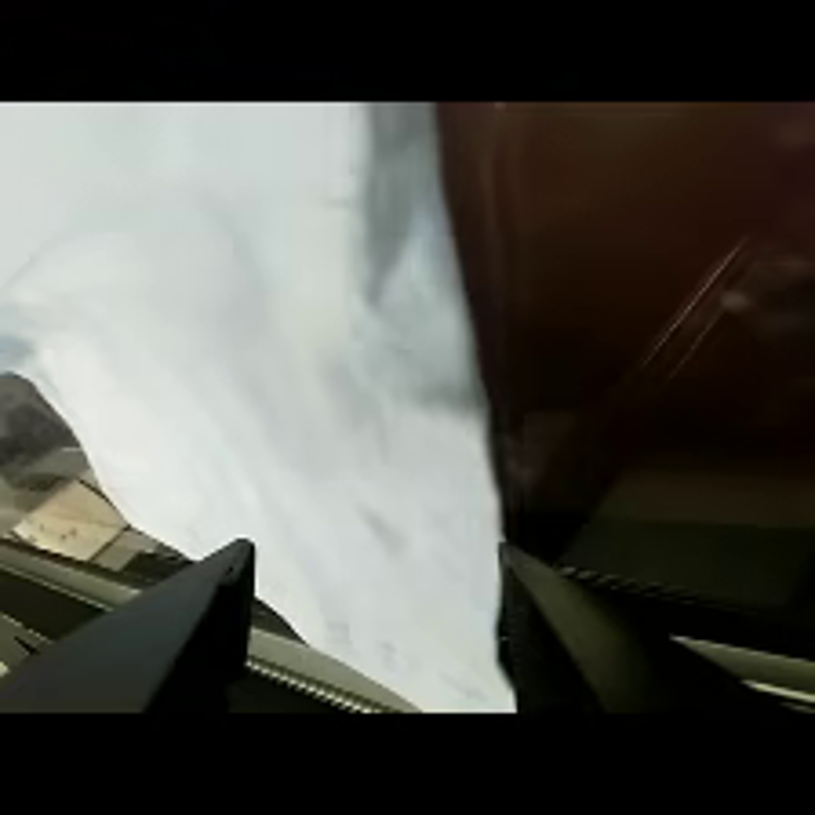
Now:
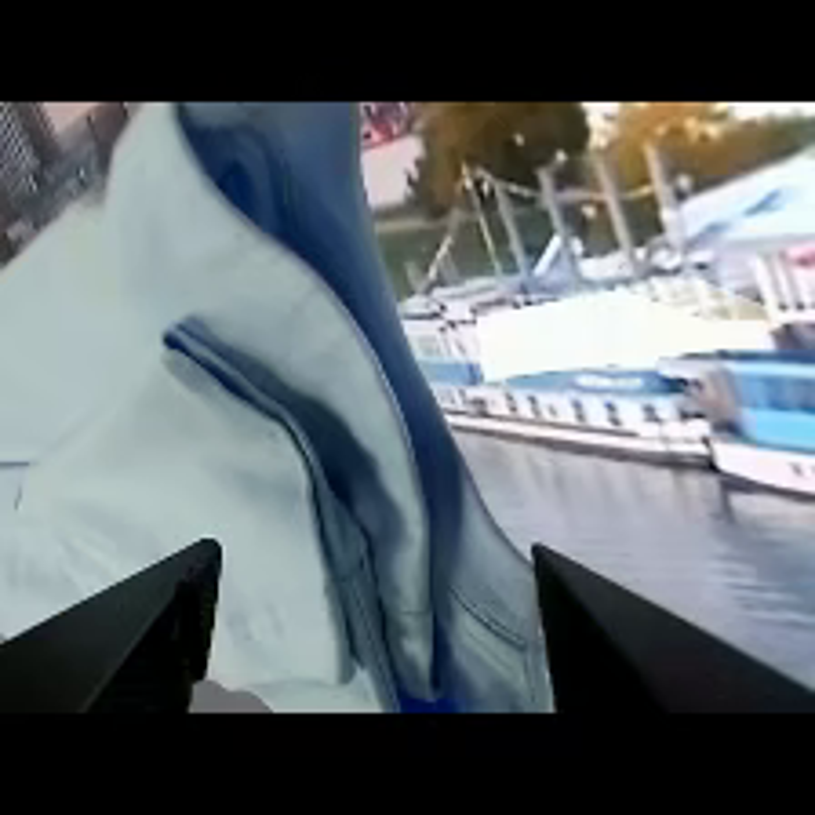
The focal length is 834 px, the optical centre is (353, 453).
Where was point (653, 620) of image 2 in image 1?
on the gripper
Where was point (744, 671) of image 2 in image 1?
on the gripper
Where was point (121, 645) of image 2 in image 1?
on the gripper
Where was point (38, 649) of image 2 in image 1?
on the gripper
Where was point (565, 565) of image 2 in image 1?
on the gripper
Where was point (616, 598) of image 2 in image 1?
on the gripper
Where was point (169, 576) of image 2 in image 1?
on the gripper
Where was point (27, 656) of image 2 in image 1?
on the gripper
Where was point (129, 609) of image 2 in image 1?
on the gripper
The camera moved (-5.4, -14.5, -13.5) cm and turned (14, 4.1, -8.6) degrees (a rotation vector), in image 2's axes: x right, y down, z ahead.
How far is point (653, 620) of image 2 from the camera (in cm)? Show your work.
In image 1: it moves with the camera, so can't triangulate
Depth: about 12.6 cm
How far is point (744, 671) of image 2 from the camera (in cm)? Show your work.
In image 1: it moves with the camera, so can't triangulate
Depth: about 11.0 cm
